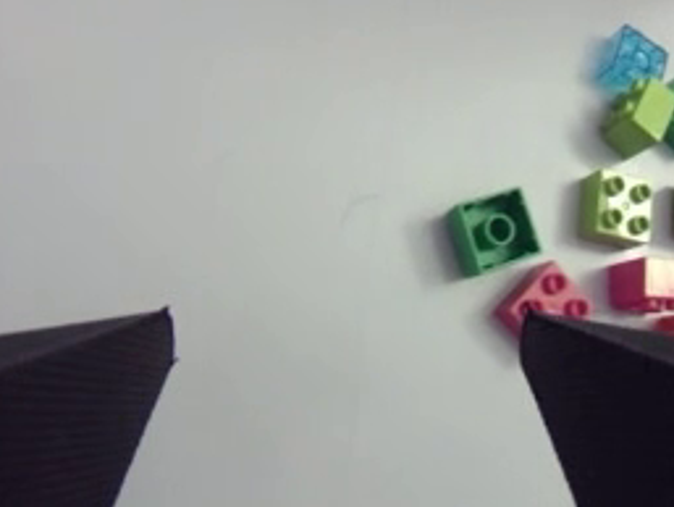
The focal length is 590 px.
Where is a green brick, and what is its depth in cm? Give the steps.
Pixel: (489, 224)
Edge pixels: (481, 200), (502, 265)
Size in the image = √((502 − 481)² + (265 − 200)²) = 68 px
Actual size ≈ 3.1 cm
Depth = focal length × actual size / size in the image = 590 × 3.1 / 68 = 26.9 cm
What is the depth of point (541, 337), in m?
0.101
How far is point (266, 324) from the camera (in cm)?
24.6
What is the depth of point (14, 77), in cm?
25.9
